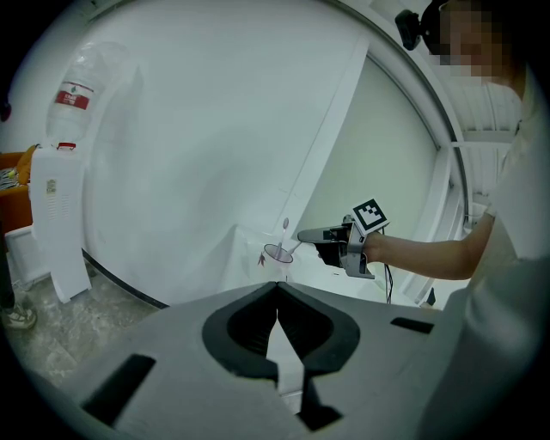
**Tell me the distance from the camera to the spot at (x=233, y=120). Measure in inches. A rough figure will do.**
17 inches

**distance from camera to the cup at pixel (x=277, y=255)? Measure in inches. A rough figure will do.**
12 inches

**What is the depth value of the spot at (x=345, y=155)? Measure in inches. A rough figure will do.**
27 inches

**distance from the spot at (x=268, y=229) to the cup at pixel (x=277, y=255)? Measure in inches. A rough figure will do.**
11 inches

